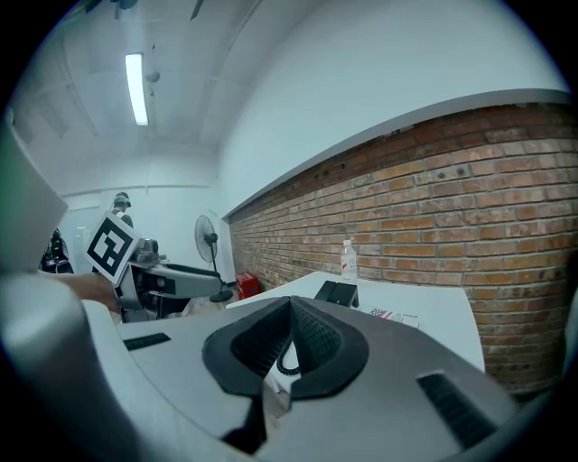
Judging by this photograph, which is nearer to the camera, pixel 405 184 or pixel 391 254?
pixel 405 184

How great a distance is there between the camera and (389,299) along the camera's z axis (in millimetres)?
425

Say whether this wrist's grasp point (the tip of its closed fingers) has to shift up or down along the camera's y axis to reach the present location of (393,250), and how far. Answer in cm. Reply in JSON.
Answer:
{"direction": "down", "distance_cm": 3.9}

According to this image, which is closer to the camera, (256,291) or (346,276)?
(346,276)

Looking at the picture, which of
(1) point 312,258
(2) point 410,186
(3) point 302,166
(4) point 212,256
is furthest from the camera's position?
(4) point 212,256

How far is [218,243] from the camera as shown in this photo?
263.0 centimetres

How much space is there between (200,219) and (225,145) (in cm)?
151.2

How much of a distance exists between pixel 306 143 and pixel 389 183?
494mm

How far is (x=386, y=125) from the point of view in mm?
403

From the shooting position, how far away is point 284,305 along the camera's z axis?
0.089 m

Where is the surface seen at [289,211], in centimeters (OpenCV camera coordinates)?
(-0.2, -15.2, 110.9)

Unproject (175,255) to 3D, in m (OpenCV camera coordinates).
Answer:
(-2.165, 0.488, 2.132)

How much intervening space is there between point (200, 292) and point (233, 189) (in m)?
1.925

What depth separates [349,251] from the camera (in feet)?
1.831

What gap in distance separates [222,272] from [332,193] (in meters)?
2.744

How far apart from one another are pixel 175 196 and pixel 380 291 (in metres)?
3.268

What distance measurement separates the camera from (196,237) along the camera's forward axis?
7.791ft

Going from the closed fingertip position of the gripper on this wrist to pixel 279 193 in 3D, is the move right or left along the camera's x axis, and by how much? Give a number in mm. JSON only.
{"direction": "left", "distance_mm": 84}

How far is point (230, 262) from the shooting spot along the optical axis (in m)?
2.733

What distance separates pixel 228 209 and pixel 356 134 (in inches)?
82.71

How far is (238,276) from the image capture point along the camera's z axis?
164.4 centimetres

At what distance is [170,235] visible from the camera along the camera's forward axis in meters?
2.102

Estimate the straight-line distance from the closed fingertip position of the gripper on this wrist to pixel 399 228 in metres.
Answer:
0.633

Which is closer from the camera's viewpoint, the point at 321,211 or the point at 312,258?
the point at 321,211

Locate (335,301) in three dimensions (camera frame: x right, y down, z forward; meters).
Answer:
(0.139, 0.218, 0.376)

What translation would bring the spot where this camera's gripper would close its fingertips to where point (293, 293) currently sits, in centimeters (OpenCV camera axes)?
(2.3, 25.1, 51.2)

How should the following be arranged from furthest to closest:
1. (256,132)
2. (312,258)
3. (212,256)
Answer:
(212,256) → (256,132) → (312,258)
